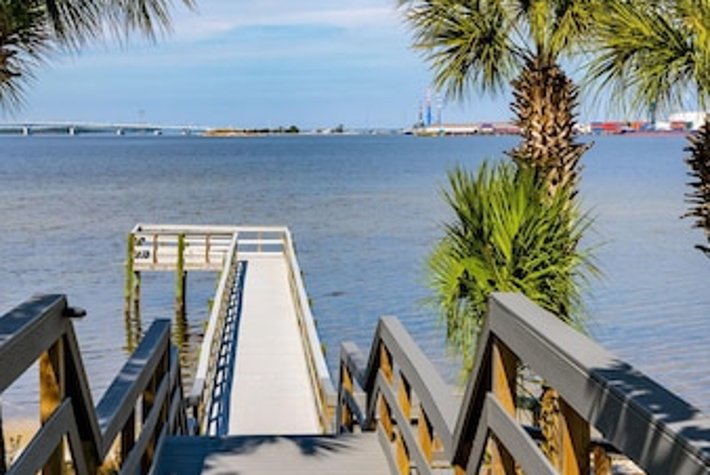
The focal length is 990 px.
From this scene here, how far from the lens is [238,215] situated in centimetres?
6471

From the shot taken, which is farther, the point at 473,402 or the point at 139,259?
the point at 139,259

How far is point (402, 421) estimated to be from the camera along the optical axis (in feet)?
17.0

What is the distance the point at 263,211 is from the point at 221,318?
5246 cm

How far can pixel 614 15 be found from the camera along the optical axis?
11984 millimetres

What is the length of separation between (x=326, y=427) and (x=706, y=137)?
17.3ft

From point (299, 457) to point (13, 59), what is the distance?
6.22 m

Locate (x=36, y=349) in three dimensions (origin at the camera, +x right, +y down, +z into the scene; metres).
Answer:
(-0.94, 0.33, 2.86)

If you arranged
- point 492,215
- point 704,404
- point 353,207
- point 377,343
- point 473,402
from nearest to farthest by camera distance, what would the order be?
point 473,402 → point 377,343 → point 492,215 → point 704,404 → point 353,207

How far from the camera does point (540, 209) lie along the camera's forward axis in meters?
8.23

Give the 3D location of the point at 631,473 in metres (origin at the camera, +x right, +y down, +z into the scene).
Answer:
(3.68, 3.16, 13.91)

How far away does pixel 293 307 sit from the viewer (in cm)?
2148

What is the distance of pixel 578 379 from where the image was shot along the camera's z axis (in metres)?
2.45

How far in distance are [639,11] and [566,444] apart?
10.4 metres

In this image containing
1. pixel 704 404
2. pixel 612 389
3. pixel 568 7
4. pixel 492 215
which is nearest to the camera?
pixel 612 389

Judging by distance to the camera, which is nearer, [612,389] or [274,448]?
[612,389]

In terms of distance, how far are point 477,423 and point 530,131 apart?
9.07 metres

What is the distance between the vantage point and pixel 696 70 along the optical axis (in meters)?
11.5

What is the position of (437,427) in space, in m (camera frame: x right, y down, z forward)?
(0.33, 0.76, 4.08)

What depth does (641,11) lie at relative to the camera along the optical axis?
12044 mm

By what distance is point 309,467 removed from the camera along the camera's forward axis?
5902 mm

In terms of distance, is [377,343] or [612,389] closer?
[612,389]

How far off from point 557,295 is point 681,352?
18910mm
